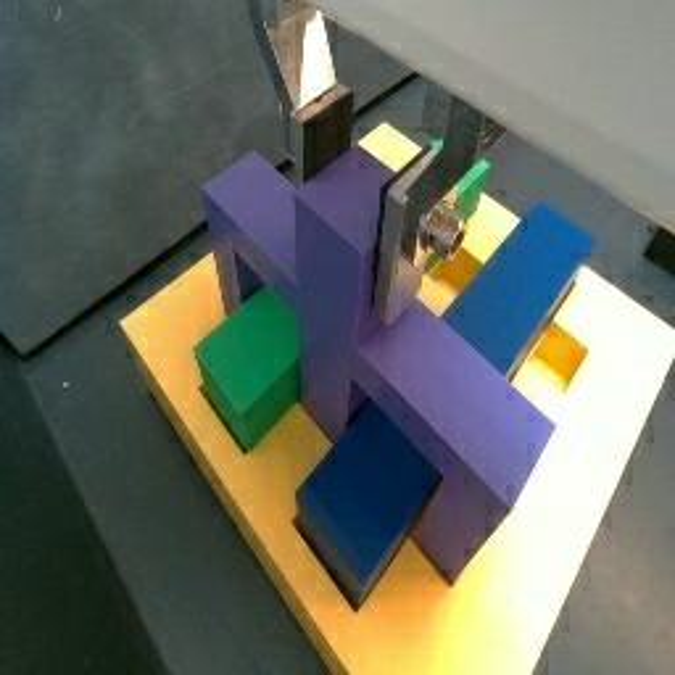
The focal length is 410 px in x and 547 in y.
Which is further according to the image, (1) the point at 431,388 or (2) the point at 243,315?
(2) the point at 243,315

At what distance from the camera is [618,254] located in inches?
13.71

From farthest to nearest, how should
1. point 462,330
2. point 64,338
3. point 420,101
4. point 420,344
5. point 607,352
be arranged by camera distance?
1. point 420,101
2. point 64,338
3. point 607,352
4. point 462,330
5. point 420,344

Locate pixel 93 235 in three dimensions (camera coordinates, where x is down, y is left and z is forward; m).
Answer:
(-0.057, 0.172, 0.299)

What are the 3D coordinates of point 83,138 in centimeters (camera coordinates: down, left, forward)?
(-10.9, 17.7, 29.4)

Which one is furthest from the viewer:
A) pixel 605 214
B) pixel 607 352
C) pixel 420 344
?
pixel 605 214

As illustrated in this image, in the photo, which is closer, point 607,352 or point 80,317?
point 607,352

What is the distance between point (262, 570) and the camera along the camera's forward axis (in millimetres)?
223

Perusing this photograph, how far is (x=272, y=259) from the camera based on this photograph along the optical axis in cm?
16.5

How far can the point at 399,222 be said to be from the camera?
0.110 m

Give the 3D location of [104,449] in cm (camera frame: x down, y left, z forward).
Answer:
(5.1, 14.0, 25.5)

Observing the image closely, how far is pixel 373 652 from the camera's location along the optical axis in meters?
0.160

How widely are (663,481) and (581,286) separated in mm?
104

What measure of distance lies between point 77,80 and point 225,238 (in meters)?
0.197

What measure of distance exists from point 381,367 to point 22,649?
0.454ft

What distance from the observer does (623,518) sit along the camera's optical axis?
24.2 cm

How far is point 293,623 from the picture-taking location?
0.693ft

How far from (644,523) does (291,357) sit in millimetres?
223

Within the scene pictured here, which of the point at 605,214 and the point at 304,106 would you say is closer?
the point at 304,106

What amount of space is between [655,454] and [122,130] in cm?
40.6

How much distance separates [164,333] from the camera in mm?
231

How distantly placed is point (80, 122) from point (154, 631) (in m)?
0.259

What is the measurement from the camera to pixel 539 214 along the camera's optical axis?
0.242 m
